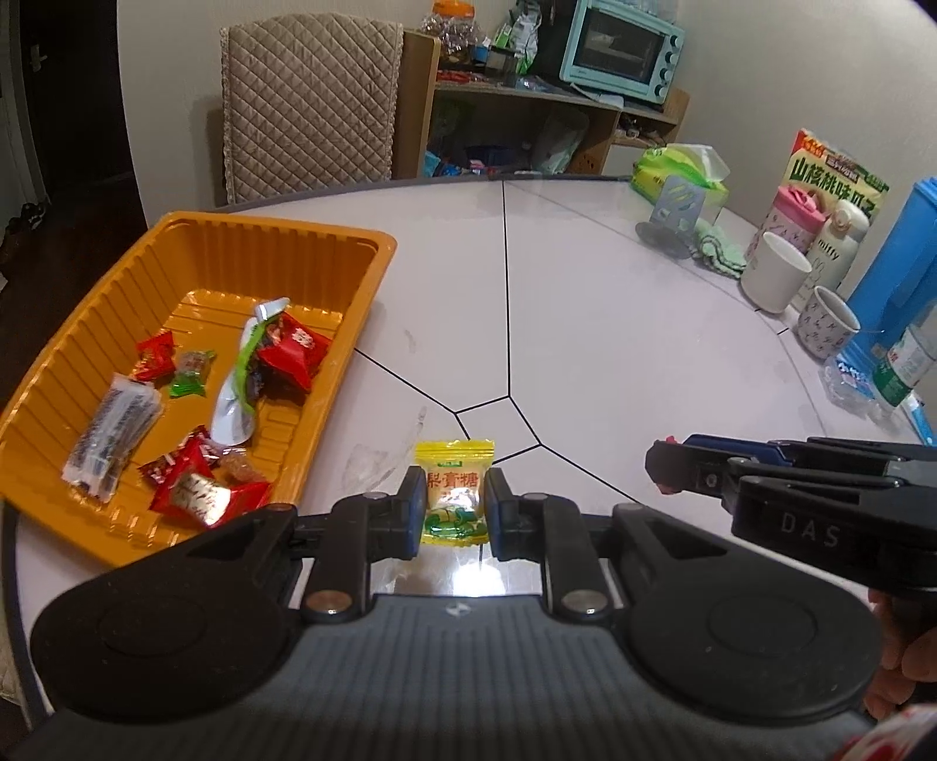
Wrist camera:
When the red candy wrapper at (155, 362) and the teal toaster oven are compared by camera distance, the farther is the teal toaster oven.
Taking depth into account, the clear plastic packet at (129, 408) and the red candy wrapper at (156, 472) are 5.0 cm apart.
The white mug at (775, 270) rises 8.8 cm from the table.
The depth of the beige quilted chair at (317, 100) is 85.5 cm.
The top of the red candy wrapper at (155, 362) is 2.4 cm above the table.
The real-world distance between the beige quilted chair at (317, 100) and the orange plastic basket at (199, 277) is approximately 77.0 cm.
